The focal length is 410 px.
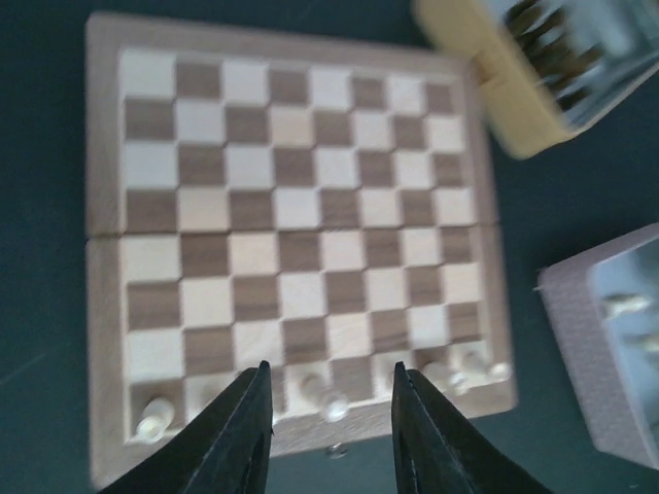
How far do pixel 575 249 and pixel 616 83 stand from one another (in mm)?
177

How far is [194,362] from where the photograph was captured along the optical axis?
0.246 metres

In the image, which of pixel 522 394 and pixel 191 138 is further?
pixel 522 394

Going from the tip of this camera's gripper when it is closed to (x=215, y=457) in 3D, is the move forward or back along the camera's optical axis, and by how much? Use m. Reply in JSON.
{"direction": "back", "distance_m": 0.038}

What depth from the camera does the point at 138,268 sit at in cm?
24.3

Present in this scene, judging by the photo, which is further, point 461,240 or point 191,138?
point 461,240

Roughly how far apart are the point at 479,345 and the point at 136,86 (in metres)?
0.299

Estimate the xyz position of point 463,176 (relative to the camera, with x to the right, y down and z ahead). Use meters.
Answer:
(0.105, -0.058, 0.318)

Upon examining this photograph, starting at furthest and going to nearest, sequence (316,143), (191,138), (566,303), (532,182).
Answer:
(532,182) > (566,303) > (316,143) > (191,138)

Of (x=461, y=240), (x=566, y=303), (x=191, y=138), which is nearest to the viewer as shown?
(x=191, y=138)

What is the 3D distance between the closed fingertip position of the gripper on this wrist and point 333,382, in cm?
18.2

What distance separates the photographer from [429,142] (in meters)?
0.314

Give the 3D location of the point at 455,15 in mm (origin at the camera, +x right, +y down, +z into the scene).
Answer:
(101, -190, 325)

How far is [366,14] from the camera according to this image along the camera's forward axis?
0.341 m

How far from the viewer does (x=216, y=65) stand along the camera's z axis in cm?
27.3

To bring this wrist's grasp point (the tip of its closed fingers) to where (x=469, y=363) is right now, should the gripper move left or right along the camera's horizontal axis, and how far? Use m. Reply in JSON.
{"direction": "right", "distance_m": 0.100}

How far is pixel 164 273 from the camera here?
24.7 cm

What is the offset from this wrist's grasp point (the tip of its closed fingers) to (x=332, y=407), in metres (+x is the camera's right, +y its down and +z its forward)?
(0.000, 0.054, 0.126)

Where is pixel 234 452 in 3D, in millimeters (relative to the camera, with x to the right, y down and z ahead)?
(-16, 33, 65)

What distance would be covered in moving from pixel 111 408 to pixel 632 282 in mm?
451

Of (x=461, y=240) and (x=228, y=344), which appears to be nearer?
(x=228, y=344)

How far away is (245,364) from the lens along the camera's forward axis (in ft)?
0.834

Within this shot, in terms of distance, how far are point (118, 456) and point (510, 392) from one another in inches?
10.65

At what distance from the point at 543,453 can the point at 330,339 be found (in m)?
0.222

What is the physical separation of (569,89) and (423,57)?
173mm

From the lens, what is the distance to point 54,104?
0.863 feet

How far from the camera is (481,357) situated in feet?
0.988
